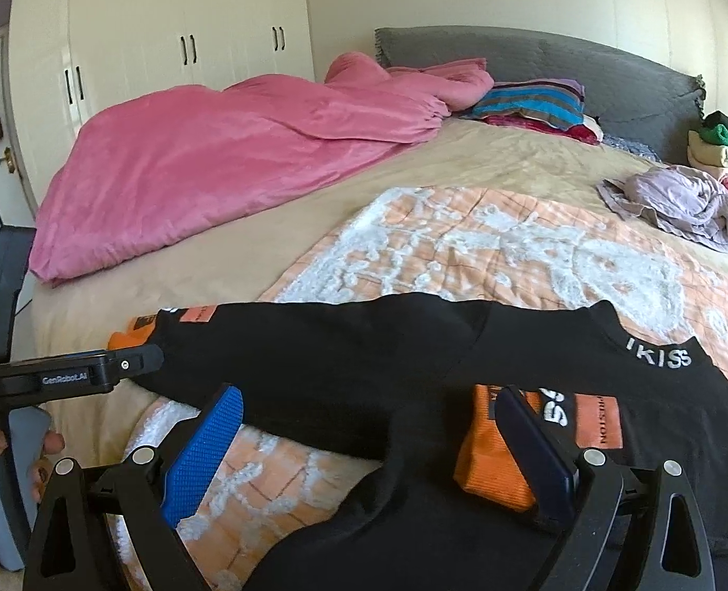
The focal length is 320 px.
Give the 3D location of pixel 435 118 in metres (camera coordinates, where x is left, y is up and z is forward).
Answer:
(-0.271, 0.683, 1.087)

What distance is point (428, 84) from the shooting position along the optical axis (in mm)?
1152

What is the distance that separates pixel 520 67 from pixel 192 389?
6.721ft

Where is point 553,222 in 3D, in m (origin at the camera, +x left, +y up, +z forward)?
(-0.298, 0.117, 0.437)

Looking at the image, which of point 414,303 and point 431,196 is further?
point 431,196

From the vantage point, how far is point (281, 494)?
17.1cm

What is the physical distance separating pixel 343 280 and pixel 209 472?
0.280 m

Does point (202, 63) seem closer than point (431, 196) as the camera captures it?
No

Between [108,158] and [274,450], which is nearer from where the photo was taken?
[274,450]

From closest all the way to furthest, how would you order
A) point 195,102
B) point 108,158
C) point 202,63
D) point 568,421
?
1. point 568,421
2. point 108,158
3. point 195,102
4. point 202,63

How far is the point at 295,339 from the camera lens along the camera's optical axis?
0.891 ft

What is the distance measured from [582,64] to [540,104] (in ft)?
1.728

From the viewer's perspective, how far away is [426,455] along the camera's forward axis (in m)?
0.173

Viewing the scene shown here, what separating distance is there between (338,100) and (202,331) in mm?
649

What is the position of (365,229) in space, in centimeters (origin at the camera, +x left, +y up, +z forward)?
(-0.2, 9.3, 44.5)

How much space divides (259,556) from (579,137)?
1.721 meters

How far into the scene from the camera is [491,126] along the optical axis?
127.7 centimetres

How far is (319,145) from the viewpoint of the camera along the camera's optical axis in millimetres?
622

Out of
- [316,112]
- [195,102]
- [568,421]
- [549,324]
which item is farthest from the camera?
[316,112]

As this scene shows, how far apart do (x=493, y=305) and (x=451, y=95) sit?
4.468 ft

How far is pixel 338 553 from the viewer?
12.6 centimetres

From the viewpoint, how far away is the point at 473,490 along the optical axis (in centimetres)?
14.5

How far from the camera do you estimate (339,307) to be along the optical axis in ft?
0.970
